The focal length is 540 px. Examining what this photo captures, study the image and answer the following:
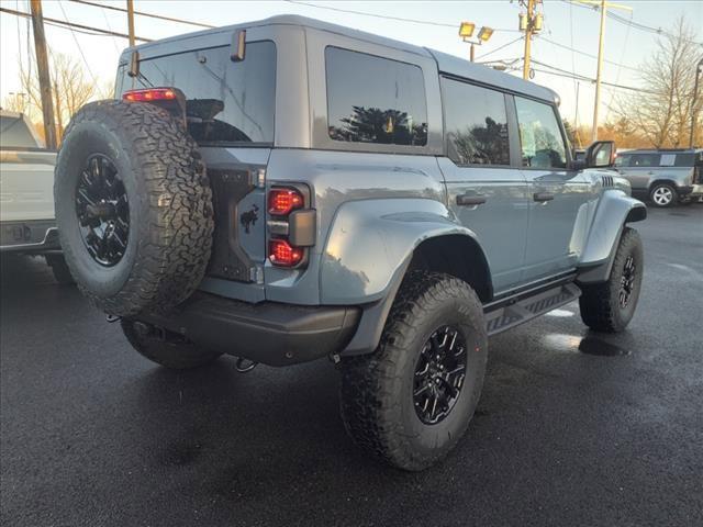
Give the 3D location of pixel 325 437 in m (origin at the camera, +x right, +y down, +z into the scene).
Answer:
(-0.14, 0.98, 3.03)

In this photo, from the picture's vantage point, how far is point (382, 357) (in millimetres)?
2453

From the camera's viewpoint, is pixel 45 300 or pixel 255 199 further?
pixel 45 300

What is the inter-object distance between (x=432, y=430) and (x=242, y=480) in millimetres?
955

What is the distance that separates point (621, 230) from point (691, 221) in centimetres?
1190

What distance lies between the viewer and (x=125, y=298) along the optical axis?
2.30 meters

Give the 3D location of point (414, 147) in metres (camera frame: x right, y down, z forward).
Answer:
(0.33, -0.61, 2.83)

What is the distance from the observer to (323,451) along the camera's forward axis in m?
2.87

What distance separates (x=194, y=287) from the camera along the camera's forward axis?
238cm

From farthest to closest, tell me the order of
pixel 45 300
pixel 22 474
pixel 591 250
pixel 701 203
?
pixel 701 203
pixel 45 300
pixel 591 250
pixel 22 474

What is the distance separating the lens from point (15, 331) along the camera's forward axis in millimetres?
4859

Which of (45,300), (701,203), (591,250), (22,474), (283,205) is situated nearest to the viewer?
(283,205)

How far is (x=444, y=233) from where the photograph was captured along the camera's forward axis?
2.65 metres

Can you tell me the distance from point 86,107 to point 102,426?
5.91 feet

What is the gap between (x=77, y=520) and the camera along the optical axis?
2.29 meters

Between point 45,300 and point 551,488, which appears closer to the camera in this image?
point 551,488

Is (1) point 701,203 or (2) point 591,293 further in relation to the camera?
(1) point 701,203

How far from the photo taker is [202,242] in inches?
89.6

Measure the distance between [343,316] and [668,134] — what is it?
32734 millimetres

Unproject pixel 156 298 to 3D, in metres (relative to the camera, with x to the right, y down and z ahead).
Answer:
(-0.82, 0.15, 2.26)

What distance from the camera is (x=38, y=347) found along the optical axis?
444cm

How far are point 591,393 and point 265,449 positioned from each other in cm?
220

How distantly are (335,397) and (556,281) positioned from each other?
198 cm
